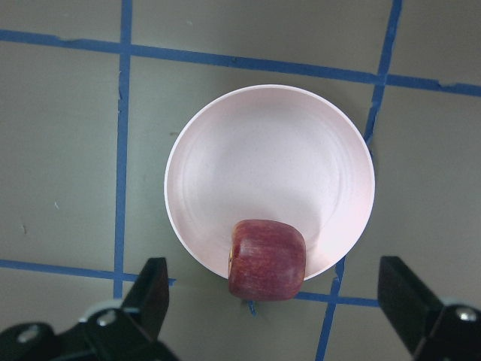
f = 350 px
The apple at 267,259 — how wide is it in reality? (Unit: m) 0.068 metres
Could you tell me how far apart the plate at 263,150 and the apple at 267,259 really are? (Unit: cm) 10.6 centimetres
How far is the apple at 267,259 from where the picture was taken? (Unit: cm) 29.4 centimetres
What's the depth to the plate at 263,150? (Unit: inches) 13.5 inches
